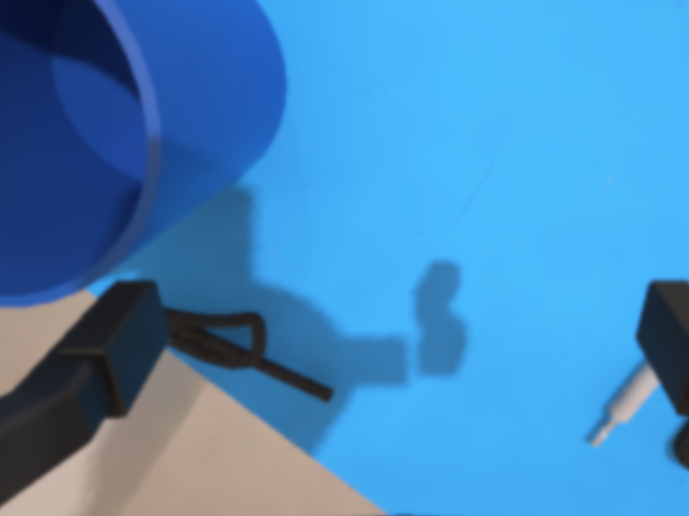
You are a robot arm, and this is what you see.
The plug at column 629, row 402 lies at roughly 22.1 cm from the camera.
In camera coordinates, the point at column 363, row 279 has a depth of 22.8 cm.
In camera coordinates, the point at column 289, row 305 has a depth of 23.8 cm.
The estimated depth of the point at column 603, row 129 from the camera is 18.7 cm.
